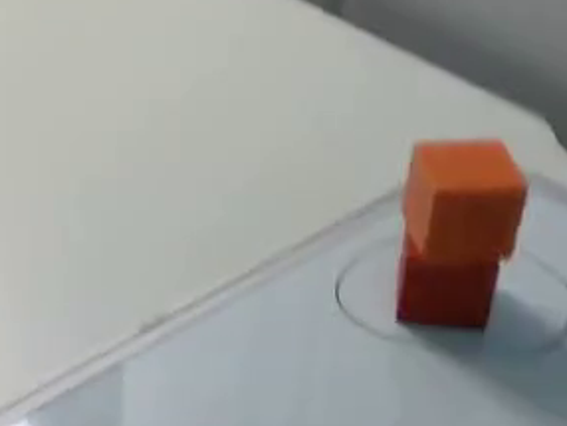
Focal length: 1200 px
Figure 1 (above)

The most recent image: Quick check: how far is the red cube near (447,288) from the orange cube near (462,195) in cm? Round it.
6cm
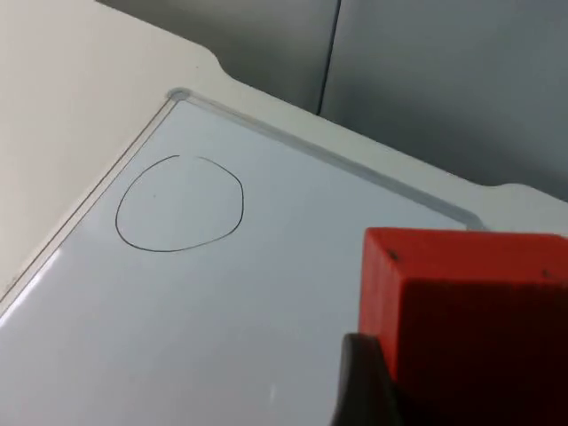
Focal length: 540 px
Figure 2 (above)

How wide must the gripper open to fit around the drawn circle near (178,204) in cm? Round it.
13cm
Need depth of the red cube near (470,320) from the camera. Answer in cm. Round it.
10cm
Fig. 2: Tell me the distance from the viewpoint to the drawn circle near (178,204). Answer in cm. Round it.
58cm
